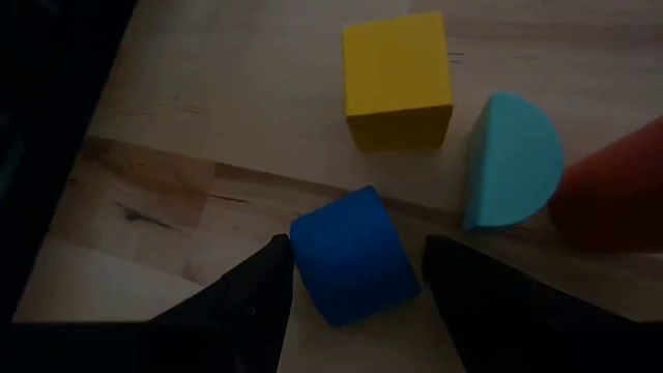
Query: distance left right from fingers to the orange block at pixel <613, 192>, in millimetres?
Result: Right: 50mm
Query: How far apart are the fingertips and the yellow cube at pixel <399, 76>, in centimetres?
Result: 5.4cm
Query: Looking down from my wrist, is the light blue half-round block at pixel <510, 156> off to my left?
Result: No
